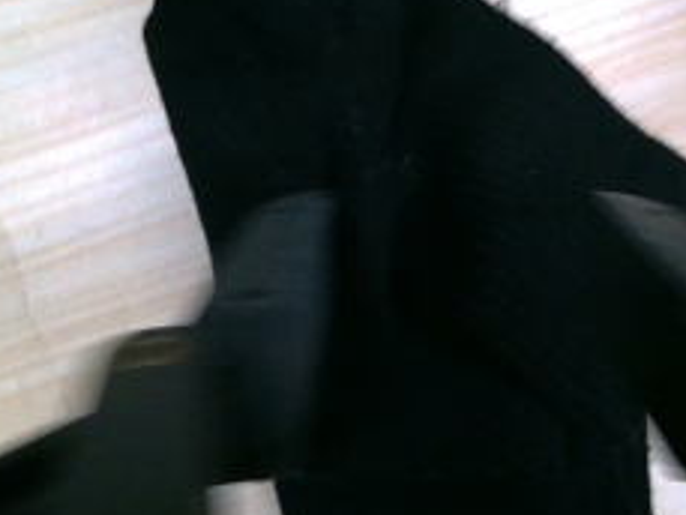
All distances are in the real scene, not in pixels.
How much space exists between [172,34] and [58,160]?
4.3 cm

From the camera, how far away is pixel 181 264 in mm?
167

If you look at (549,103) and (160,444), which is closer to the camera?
(160,444)

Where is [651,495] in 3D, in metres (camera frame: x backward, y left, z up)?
(-0.155, -0.077, -0.060)

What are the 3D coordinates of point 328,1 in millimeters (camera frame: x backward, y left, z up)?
(-154, 3, 61)

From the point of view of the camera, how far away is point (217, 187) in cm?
15.6

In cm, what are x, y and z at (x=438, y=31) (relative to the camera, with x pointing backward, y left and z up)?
(-16.1, -2.4, 5.7)

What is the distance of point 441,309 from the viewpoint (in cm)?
14.8

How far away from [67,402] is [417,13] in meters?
0.129

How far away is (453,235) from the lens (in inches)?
5.85

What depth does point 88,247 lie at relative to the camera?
16.9cm

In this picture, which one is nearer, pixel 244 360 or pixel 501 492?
pixel 244 360

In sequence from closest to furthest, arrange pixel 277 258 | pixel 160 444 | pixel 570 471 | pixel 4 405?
pixel 160 444 < pixel 277 258 < pixel 570 471 < pixel 4 405

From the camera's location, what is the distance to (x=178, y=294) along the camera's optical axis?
0.167m

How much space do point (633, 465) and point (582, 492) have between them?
0.046 feet

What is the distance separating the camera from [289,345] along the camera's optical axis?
81 mm

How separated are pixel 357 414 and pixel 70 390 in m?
0.072

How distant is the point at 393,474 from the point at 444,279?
0.148 feet

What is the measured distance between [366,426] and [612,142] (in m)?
0.093

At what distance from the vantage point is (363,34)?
0.156 meters

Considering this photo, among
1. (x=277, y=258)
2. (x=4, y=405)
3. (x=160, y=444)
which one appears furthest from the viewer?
(x=4, y=405)

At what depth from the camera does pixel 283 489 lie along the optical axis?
15.7 centimetres
